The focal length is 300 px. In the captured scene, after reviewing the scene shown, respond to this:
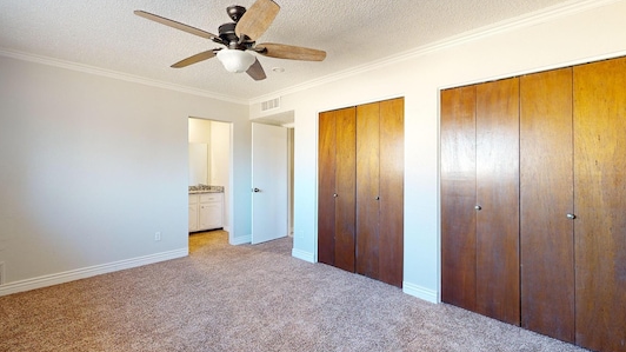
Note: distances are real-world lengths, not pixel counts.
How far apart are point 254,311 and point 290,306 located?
322 mm

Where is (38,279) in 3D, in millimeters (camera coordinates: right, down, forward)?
(-2905, 1088, 3044)

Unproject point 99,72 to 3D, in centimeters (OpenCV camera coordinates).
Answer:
(-255, -123, 337)

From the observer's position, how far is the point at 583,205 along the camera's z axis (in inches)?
90.2

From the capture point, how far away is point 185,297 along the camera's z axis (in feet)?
9.62

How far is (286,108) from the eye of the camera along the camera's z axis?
14.4ft

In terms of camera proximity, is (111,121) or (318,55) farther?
(111,121)

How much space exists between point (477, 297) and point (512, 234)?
0.64 metres

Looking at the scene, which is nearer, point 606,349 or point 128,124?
point 606,349

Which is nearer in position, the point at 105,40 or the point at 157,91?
the point at 105,40

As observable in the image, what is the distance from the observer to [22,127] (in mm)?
2909

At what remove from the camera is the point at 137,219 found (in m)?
3.78

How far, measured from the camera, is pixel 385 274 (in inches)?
135

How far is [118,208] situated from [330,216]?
2665 millimetres

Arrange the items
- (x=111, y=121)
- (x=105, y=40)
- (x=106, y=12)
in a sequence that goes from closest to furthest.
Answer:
1. (x=106, y=12)
2. (x=105, y=40)
3. (x=111, y=121)

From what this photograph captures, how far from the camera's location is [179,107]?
4.13 m

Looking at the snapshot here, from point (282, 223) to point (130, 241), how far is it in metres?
2.51

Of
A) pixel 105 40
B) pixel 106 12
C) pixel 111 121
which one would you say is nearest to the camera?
pixel 106 12

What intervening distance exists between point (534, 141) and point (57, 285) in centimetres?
475

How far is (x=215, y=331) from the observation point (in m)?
2.35

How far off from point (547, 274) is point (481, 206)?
65 cm

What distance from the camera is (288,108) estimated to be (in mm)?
4361

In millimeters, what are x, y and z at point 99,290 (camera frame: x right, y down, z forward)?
(-2216, 1175, 3029)
